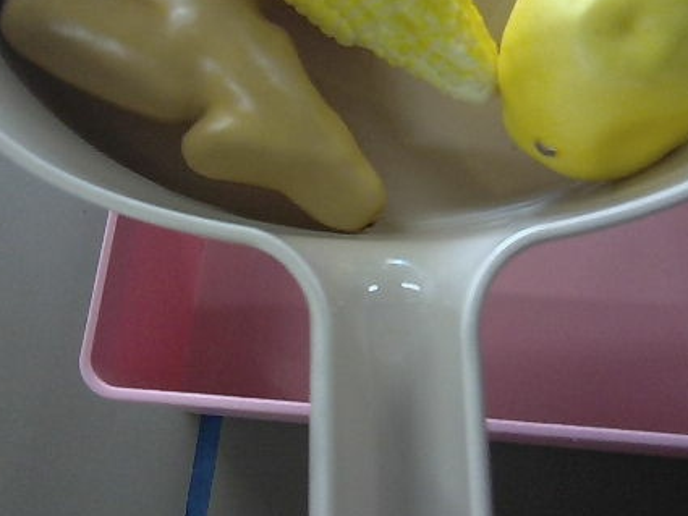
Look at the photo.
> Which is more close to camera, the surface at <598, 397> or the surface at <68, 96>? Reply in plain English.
Closer: the surface at <68, 96>
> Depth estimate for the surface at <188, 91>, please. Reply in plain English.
It's 6.6 in away.
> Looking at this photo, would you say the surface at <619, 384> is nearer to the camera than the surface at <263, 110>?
No.
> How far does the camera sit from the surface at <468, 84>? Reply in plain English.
It's 7.2 in away.
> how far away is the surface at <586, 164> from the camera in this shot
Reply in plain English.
Depth: 6.7 in.
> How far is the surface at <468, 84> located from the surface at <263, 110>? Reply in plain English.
~2.1 in
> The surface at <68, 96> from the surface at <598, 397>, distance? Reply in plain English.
Roughly 10.6 in.
